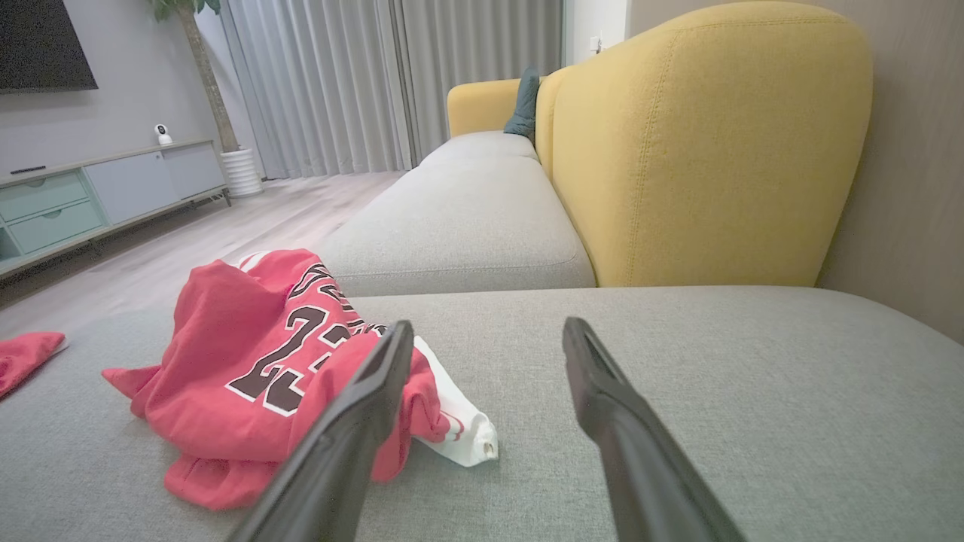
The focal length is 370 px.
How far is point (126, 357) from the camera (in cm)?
39.0
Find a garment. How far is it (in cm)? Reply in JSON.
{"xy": [273, 343], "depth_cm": 27.7}
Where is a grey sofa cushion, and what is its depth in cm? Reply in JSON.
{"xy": [463, 230], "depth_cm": 70.9}
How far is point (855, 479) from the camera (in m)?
0.206
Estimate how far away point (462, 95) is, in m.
2.589
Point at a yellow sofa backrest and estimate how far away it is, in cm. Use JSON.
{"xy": [708, 123], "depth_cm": 44.5}
